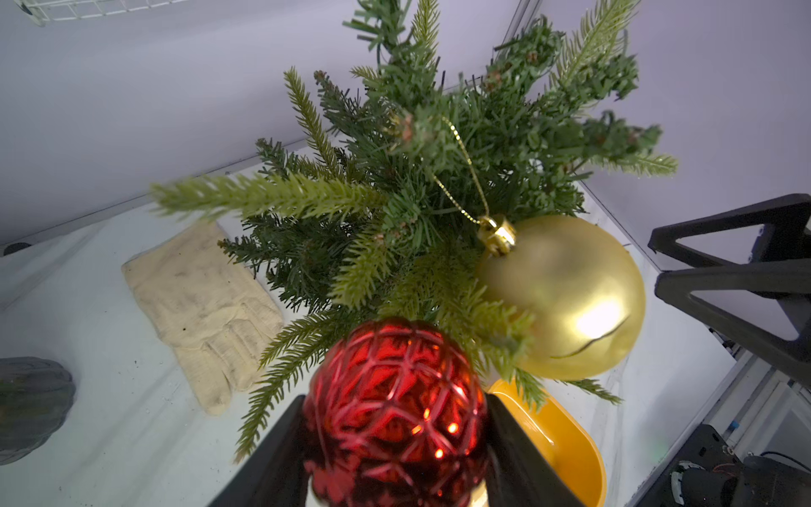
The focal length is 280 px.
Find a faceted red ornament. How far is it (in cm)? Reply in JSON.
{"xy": [395, 409], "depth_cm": 6.8}
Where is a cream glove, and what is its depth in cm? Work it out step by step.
Pixel: (215, 315)
Edges: (167, 242), (254, 381)
Size in pixels = √((254 − 167)² + (381 − 242)²) = 164 px
True size ≈ 24.0 cm
Depth = focal length × true size / size in pixels = 280 × 24.0 / 164 = 41.0 cm
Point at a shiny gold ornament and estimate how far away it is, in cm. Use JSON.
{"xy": [567, 275], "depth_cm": 9.0}
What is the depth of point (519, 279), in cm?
9.6
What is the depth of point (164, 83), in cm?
37.5
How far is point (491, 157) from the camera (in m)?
0.113
